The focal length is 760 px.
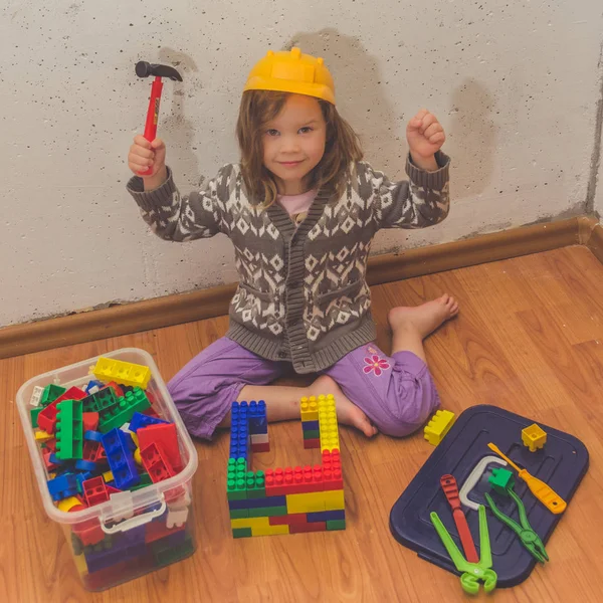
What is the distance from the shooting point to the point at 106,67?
42.3 inches

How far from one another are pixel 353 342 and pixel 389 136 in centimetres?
34

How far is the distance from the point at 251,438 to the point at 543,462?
0.41 m

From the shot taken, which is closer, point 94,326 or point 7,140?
point 7,140

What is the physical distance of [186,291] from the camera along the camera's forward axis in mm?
1336

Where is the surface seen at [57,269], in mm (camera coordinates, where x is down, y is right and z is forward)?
(-52, -403, 1262)

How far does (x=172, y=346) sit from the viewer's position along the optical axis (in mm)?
1312

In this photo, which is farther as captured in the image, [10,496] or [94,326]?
[94,326]

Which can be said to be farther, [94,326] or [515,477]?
[94,326]

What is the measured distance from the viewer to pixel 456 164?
4.24ft

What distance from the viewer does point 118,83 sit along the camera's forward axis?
109cm

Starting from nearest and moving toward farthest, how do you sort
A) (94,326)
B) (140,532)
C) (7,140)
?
(140,532), (7,140), (94,326)

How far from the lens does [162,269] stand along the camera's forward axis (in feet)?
4.26

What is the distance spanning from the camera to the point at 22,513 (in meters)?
1.06

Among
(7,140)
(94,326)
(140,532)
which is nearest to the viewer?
(140,532)

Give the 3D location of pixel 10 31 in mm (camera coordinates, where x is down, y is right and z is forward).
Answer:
(-361, -389, 1022)

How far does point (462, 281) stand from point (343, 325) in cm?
32

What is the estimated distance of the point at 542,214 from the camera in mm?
1404

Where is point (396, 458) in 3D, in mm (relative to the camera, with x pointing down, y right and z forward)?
(223, 135, 1084)

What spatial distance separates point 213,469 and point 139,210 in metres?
0.43

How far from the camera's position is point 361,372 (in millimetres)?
1134

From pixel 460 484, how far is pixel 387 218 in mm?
390

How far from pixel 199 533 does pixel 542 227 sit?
83 centimetres
